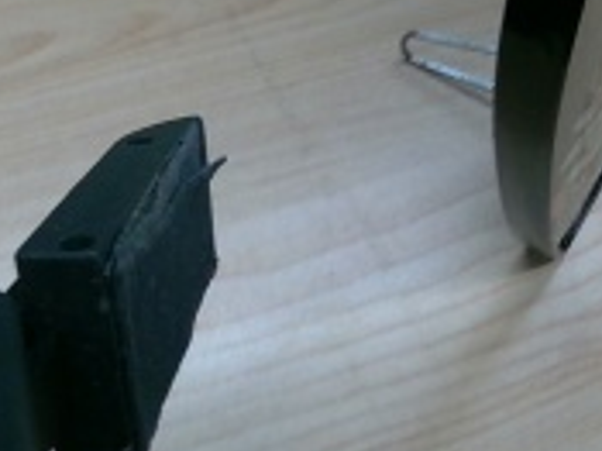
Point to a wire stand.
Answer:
(448,67)

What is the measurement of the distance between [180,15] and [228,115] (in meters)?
0.051

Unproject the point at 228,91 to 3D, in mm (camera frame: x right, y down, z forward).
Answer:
(-23, -45, 251)

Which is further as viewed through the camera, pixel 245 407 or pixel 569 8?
pixel 245 407

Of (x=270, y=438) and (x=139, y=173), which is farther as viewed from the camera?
(x=270, y=438)

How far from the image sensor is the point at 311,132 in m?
0.244

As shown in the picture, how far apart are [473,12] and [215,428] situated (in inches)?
7.48

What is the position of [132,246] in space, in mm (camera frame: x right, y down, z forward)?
(-18, 2, 82)

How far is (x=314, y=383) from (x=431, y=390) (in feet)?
0.101

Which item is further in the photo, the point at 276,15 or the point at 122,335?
the point at 276,15

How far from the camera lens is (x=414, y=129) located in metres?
0.249

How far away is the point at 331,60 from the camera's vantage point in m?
0.264

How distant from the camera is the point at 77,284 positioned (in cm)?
7.8

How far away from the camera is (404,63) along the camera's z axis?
26.7 centimetres

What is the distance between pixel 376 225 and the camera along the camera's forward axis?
225mm

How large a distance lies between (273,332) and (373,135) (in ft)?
0.258

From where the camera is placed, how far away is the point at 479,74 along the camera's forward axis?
0.268 metres

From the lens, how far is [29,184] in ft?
0.731
